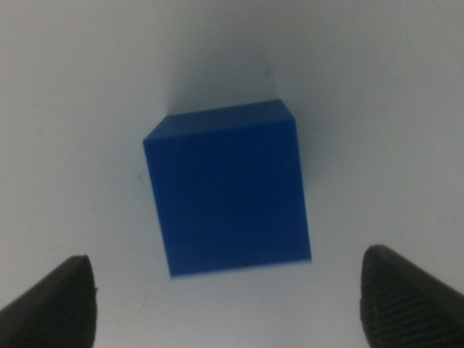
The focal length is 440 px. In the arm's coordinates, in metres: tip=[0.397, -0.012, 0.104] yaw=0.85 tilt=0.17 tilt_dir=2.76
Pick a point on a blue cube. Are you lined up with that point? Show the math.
Blue cube: pixel (227, 188)
Where the gripper would land: (237, 239)
Error right in the image ≈ -0.003 m
Error up in the image ≈ 0.019 m
Image right, in the arm's axes = (cos(yaw), sin(yaw)) = (cos(0.85), sin(0.85)) = (0.660, 0.751)
Image up, in the arm's axes = (-sin(yaw), cos(yaw)) = (-0.751, 0.660)
Move = error right · image right + error up · image up = -0.003 · (0.660, 0.751) + 0.019 · (-0.751, 0.660) = (-0.016, 0.010) m
Goal = tip + move = (0.397, -0.012) + (-0.016, 0.010) = (0.381, -0.002) m
Length of the move = √((-0.016)² + 0.010²) = 0.019 m
Lined up (within 0.02 m)? 0.019 < 0.02, so yes
